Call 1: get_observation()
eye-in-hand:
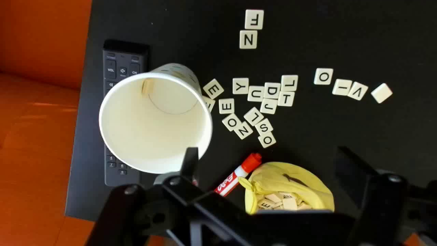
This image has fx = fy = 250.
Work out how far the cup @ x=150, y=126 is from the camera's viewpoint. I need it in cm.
25.1 cm.
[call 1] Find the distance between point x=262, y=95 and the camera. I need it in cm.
Roughly 30.5 cm.
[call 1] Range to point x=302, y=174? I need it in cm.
Somewhere near 33.4 cm.
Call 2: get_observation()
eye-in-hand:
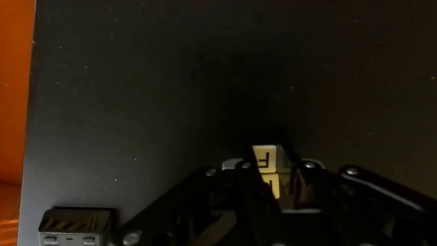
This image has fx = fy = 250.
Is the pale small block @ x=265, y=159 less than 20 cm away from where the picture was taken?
Yep
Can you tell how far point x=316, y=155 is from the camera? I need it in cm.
Around 17.5 cm.
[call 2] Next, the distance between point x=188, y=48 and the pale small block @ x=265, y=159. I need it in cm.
Looks like 8.7 cm.
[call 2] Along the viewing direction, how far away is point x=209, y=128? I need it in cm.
It's roughly 16.9 cm from the lens.
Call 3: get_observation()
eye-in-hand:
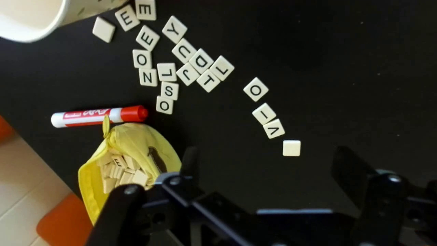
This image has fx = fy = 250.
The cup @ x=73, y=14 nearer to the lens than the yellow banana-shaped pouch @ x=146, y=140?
Yep
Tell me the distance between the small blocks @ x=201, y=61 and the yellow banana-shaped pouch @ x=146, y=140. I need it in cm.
Roughly 10.4 cm.
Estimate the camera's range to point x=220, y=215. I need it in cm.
Somewhere near 8.5 cm.
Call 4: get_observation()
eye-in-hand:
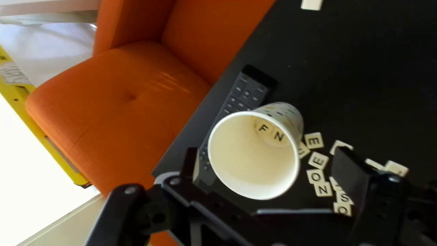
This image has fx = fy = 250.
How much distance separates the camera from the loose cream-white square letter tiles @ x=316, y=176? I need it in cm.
It's roughly 32.6 cm from the lens.
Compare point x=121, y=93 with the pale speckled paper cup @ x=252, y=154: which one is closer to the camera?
It looks like the pale speckled paper cup @ x=252, y=154 is nearer.
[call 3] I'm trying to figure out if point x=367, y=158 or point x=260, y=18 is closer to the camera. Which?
Point x=260, y=18 is nearer.
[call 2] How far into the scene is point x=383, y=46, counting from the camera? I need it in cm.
Its depth is about 15.9 cm.
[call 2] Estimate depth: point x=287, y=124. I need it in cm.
Maybe 17.0 cm.
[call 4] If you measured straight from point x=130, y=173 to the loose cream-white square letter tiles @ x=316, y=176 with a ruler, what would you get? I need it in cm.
Straight line: 45.5 cm.
